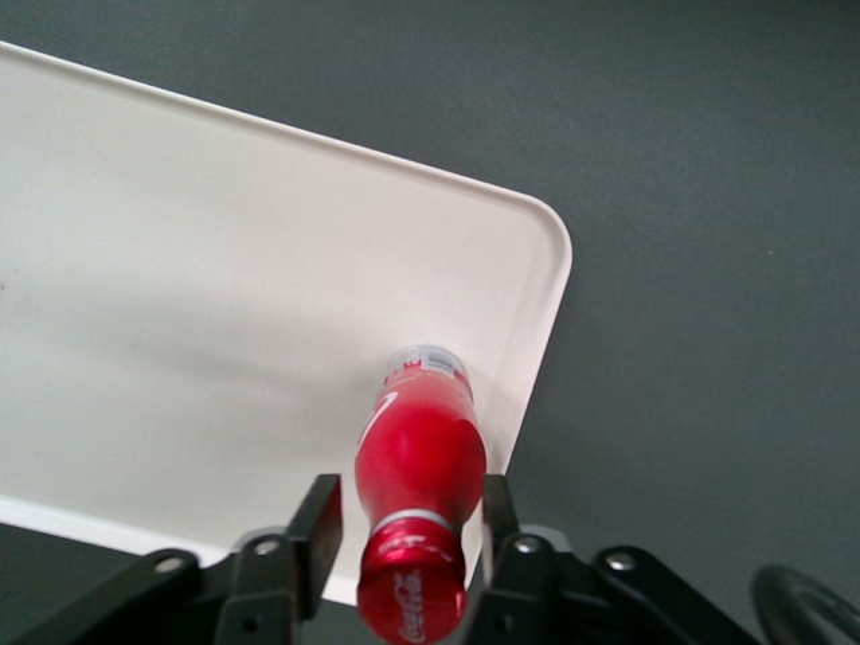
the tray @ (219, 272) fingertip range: 188 mm
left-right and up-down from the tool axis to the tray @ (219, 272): left: 110 mm; up: 64 mm
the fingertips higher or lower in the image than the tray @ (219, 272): lower
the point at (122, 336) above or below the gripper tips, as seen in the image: above
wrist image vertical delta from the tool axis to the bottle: up: 13 mm
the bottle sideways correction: right: 6 mm
